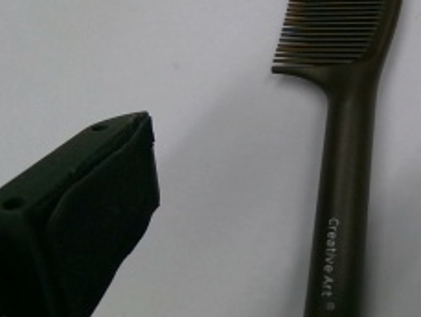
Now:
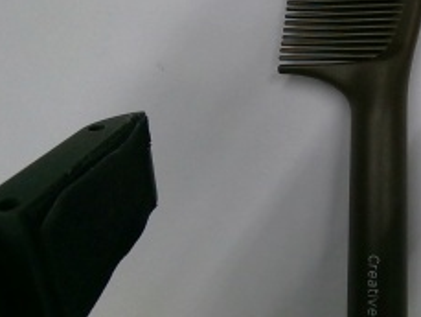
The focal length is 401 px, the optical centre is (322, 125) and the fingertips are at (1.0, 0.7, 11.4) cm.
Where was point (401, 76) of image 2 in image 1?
[372, 76]
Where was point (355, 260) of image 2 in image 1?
[319, 231]
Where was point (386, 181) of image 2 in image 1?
[352, 157]
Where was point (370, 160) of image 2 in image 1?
[340, 143]
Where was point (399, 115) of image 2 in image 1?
[367, 106]
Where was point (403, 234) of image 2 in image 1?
[365, 204]
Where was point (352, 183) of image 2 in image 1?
[323, 163]
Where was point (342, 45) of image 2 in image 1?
[327, 48]
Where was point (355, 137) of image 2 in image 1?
[330, 125]
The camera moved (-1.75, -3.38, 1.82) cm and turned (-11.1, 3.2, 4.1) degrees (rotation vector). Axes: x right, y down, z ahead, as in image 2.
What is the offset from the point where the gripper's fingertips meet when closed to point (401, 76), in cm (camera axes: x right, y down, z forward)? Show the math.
Same point in image 1: (372, 76)
Lens distortion: small
With the camera's turn undone = (372, 76) rotated by (11.1, -3.2, -4.1) degrees = (344, -8)
Shift in y = -8 - 76 = -84 px
Pixels from centre = -8 - 125 = -133 px
Depth = (focal length · move down - pixels from centre · move ahead) / shift = (401 · (-3.38) - (-133) · 1.82) / (-84) = (-1355.38 - (-242.06)) / (-84) = -1113.32 / (-84) = 13.3 cm
Right of the camera = (x - centre x) · depth / focal length = (401 - 322) · 13.3 / 401 = 2.6 cm
Down from the camera = (y - centre y) · depth / focal length = (76 - 125) · 13.3 / 401 = -1.6 cm
Offset = (right, down, depth) - fingertips = (2.6, -1.6, 13.3) - (1.0, 0.7, 11.4) = (1.6, -2.3, 1.9) cm
Would the fingertips close on that exact spot? no
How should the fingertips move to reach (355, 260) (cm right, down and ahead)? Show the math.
Same point in image 1: (319, 231)
Lens distortion: small
With the camera's turn undone = (319, 231) rotated by (11.1, -3.2, -4.1) degrees = (302, 152)
Shift in y = 152 - 260 = -108 px
Pixels from centre = 152 - 125 = 27 px
Depth = (focal length · move down - pixels from centre · move ahead) / shift = (401 · (-3.38) - 27 · 1.82) / (-108) = (-1355.38 - 49.14) / (-108) = -1404.52 / (-108) = 13.0 cm
Right of the camera = (x - centre x) · depth / focal length = (355 - 322) · 13.0 / 401 = 1.1 cm
Down from the camera = (y - centre y) · depth / focal length = (260 - 125) · 13.0 / 401 = 4.4 cm
Offset = (right, down, depth) - fingertips = (1.1, 4.4, 13.0) - (1.0, 0.7, 11.4) = (0.1, 3.7, 1.6) cm
Would the fingertips close on that exact spot? no
